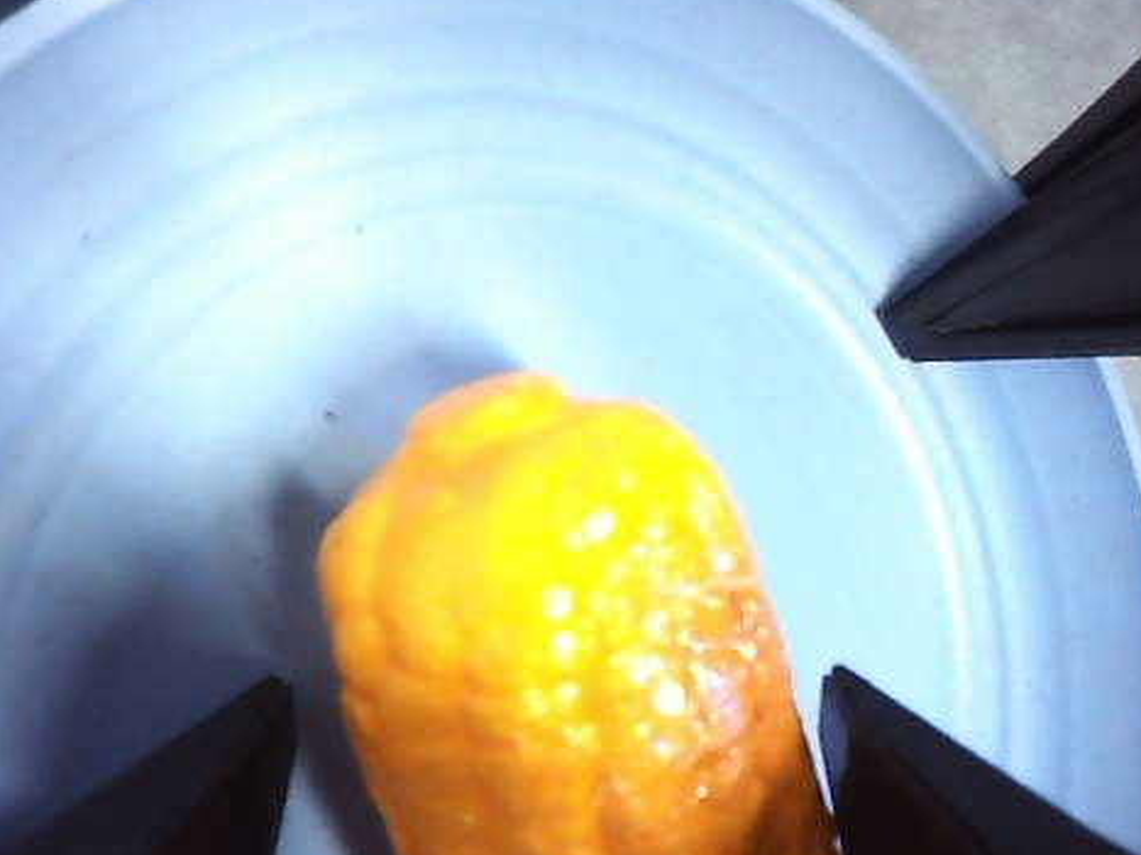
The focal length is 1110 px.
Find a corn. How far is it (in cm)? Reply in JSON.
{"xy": [580, 731], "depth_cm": 10.0}
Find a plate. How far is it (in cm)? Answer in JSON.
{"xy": [130, 265], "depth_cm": 13.4}
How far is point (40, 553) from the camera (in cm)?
13.4
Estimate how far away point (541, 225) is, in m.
0.166
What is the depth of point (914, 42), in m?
0.355
